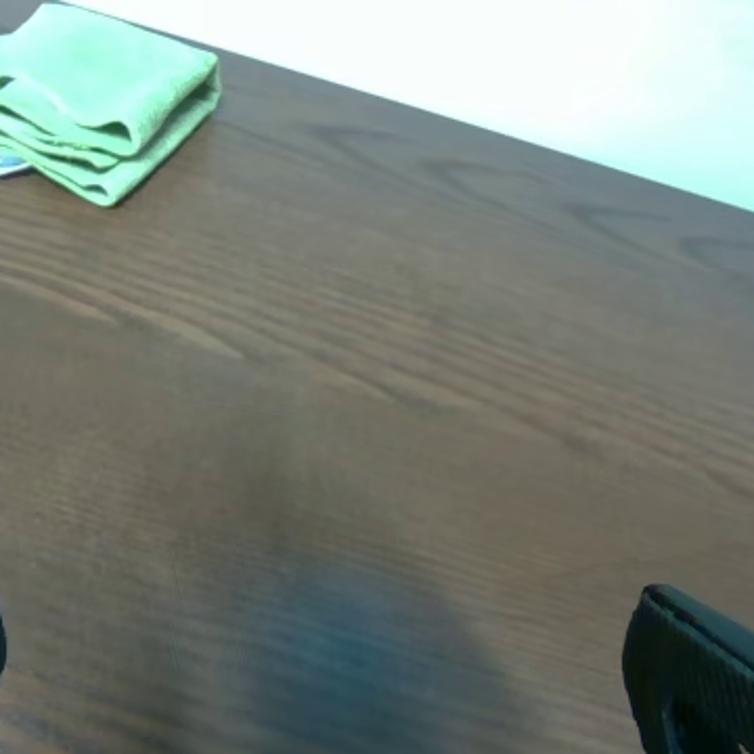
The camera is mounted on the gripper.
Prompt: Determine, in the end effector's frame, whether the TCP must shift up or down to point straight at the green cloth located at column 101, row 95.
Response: up

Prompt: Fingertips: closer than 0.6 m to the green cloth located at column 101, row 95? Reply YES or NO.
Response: YES

